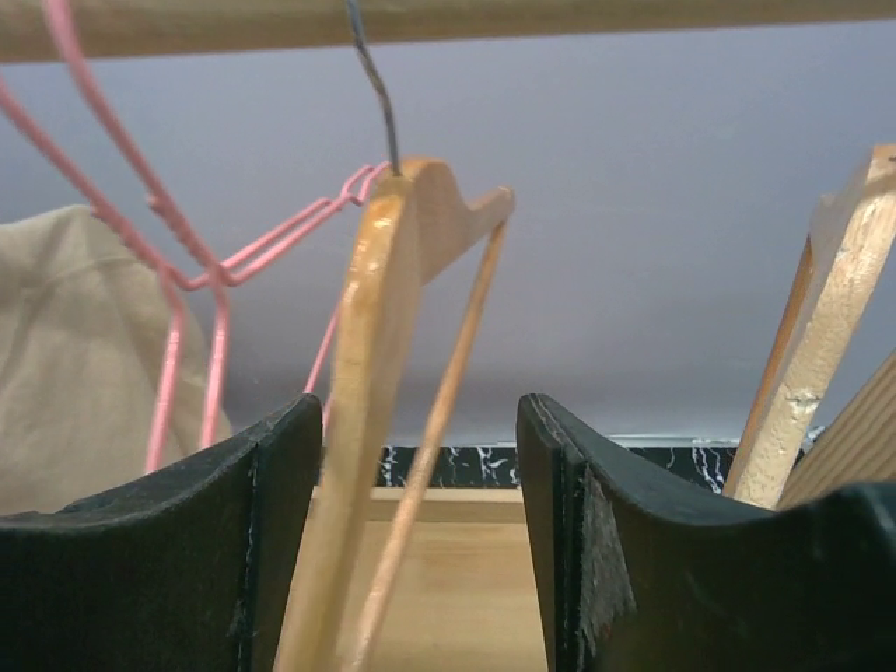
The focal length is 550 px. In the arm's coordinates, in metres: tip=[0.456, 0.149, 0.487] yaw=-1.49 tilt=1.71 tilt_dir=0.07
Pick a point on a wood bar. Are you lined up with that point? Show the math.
Wood bar: at (116, 28)
Going straight down, the gripper lands at: (419, 403)
Error right in the image ≈ -0.061 m
Error up in the image ≈ 0.043 m
Image right, in the arm's axes = (cos(yaw), sin(yaw)) = (cos(-1.49), sin(-1.49)) = (0.081, -0.997)
Image up, in the arm's axes = (-sin(yaw), cos(yaw)) = (0.997, 0.081)
Move = error right × image right + error up × image up = -0.061 × (0.081, -0.997) + 0.043 × (0.997, 0.081) = (0.038, 0.064) m
Goal = tip + move = (0.456, 0.149) + (0.038, 0.064) = (0.494, 0.213) m
Distance to move = √(0.038² + 0.064²) = 0.074 m
Lined up (within 0.02 m)? 0.074 ≥ 0.02, so no
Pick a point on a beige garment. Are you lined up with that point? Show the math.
Beige garment: at (86, 311)
Going straight down, the gripper lands at: (419, 403)
Error right in the image ≈ -0.247 m
Error up in the image ≈ 0.198 m
Image right, in the arm's axes = (cos(yaw), sin(yaw)) = (cos(-1.49), sin(-1.49)) = (0.081, -0.997)
Image up, in the arm's axes = (-sin(yaw), cos(yaw)) = (0.997, 0.081)
Move = error right × image right + error up × image up = -0.247 × (0.081, -0.997) + 0.198 × (0.997, 0.081) = (0.177, 0.262) m
Goal = tip + move = (0.456, 0.149) + (0.177, 0.262) = (0.633, 0.411) m
Distance to move = √(0.177² + 0.262²) = 0.316 m
Lined up (within 0.02 m)? 0.316 ≥ 0.02, so no
